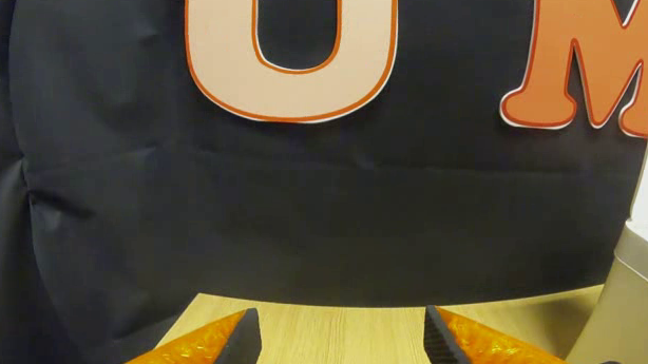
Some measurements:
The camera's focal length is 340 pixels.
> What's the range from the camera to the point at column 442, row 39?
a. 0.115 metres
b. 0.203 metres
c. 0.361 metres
c.
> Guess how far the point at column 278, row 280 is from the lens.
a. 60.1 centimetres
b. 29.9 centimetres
a.
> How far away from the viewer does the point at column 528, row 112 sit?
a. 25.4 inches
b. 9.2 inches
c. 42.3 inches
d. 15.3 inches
d.
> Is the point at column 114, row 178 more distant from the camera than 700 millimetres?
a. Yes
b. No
b.
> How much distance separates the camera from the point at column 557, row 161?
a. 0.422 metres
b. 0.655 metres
a.
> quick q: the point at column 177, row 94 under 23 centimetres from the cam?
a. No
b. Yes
a.
